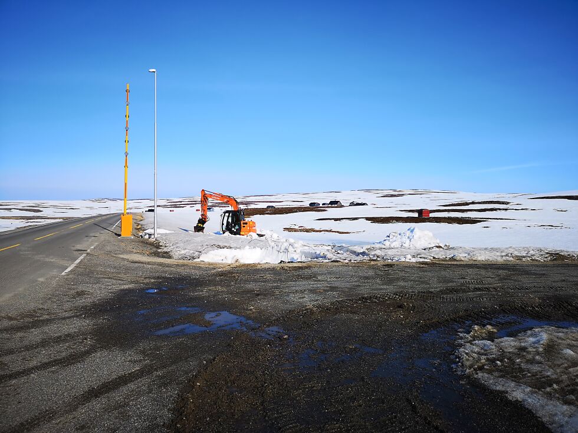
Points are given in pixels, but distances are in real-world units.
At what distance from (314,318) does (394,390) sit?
3.00m

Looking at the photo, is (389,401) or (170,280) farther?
(170,280)

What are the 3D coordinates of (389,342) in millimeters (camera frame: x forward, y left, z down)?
(6098, -1501, 1883)

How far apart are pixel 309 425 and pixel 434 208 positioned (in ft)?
229

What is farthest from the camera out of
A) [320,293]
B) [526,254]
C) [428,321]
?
[526,254]

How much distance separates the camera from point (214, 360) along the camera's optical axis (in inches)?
207

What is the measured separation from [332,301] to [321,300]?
25 cm

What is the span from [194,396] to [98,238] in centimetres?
2265

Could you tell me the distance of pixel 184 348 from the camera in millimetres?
5703

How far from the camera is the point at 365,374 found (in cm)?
487

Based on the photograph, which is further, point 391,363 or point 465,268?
point 465,268

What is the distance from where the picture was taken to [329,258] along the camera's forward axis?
16.6 m

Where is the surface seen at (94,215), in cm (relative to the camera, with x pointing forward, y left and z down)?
(6825, 3246, -10)

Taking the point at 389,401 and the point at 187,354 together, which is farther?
the point at 187,354

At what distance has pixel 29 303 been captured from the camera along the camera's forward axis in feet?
27.0

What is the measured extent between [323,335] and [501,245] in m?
19.2

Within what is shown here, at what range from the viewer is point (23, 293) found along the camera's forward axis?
9.16m

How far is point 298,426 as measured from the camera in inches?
146

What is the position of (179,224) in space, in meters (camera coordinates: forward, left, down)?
(40.25, 10.83, 0.81)

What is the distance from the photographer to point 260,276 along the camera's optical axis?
1189cm

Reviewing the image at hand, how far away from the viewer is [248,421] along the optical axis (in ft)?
12.4

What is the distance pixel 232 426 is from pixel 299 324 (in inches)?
132

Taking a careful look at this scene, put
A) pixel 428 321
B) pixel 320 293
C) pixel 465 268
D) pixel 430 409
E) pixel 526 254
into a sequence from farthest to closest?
pixel 526 254 → pixel 465 268 → pixel 320 293 → pixel 428 321 → pixel 430 409
